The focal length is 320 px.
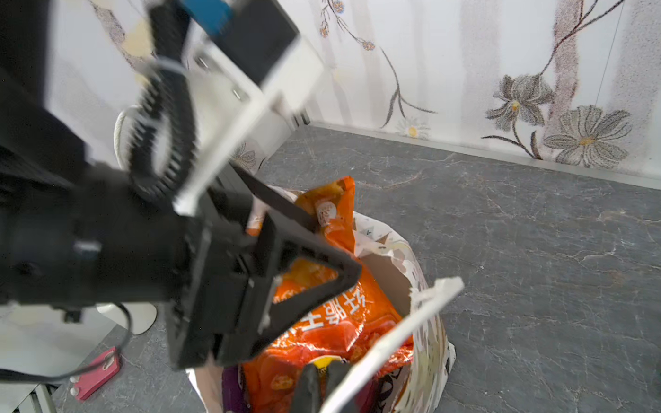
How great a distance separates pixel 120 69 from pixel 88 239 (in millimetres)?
544

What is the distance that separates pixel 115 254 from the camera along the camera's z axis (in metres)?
0.123

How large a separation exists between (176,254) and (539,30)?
518 mm

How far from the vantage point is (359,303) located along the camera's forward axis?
0.716 ft

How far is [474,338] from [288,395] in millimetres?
260

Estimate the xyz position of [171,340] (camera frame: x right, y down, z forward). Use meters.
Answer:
(-0.068, 0.054, 0.136)

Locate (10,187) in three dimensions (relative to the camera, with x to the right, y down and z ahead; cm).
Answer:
(-11.3, -0.6, 11.0)

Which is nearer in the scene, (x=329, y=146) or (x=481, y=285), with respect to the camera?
(x=481, y=285)

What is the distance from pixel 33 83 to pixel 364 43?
1.910 feet

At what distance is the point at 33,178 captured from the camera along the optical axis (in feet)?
0.373

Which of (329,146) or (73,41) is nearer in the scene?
(73,41)

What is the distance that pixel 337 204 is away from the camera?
0.763 feet

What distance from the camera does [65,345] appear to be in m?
0.568

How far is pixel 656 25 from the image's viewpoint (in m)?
0.369

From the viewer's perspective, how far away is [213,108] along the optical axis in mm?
138

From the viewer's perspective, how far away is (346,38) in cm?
61.6

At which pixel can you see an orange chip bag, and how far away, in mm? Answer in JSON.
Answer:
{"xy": [327, 320], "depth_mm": 220}

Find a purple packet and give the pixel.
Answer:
[234, 393]

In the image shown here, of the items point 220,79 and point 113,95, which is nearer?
point 220,79
